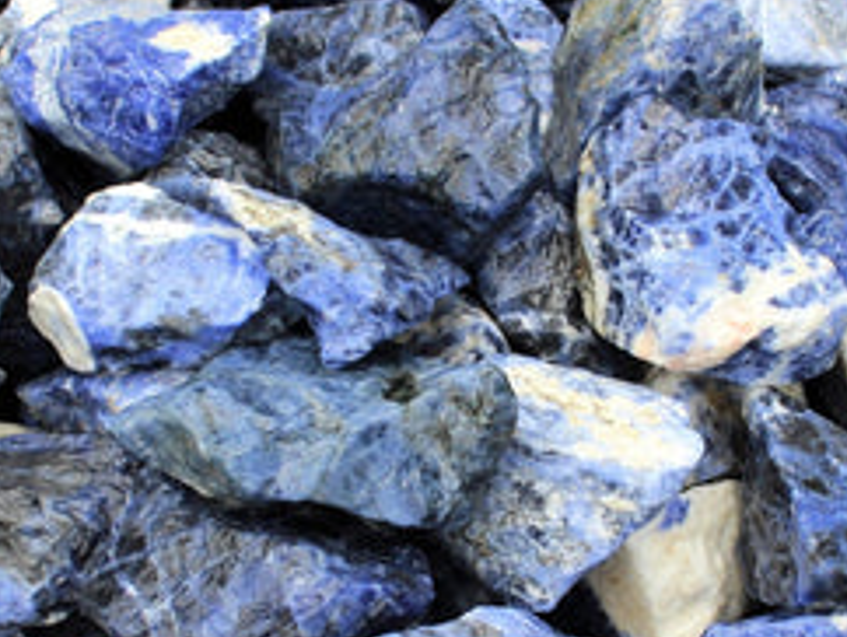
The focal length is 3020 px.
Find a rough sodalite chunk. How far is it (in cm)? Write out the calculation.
Position in the image: (327, 432)
Opposite edges: (106, 425), (509, 439)
Size in the image = √((509 - 106)² + (439 - 425)²) = 403 px
Actual size ≈ 7.9 cm
Distance from the camera = focal length · actual size / size in the image = 3020 · 7.9 / 403 = 59.2 cm
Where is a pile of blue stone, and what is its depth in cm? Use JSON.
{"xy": [362, 250], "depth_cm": 62.7}
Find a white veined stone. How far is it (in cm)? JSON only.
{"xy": [677, 579], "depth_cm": 62.0}
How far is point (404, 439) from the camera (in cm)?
59.2
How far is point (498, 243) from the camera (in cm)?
65.2
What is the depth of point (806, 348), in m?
0.625
